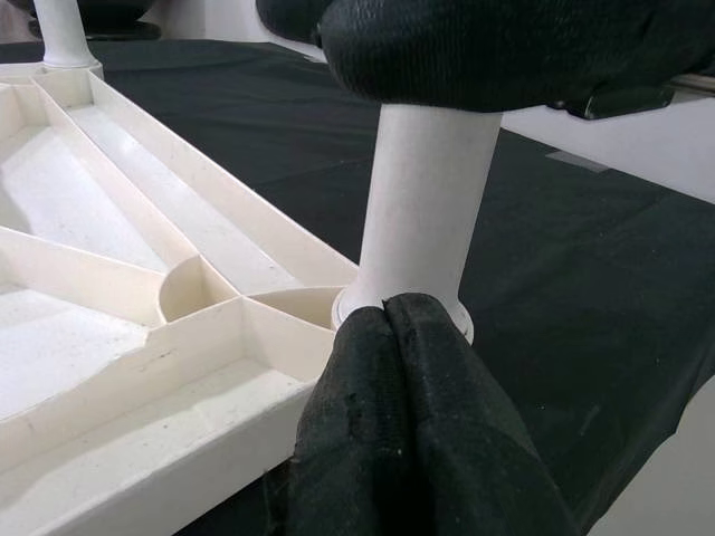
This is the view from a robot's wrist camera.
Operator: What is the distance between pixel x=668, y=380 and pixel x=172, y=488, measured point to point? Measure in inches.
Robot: 9.8 in
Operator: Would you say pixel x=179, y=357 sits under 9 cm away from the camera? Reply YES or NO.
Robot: NO
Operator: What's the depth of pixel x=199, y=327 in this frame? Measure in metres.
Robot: 0.173 m
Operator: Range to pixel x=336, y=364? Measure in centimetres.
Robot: 7.4 cm
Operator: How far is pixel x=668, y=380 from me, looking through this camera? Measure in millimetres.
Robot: 242 mm
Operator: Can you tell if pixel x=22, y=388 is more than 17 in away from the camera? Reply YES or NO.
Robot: NO
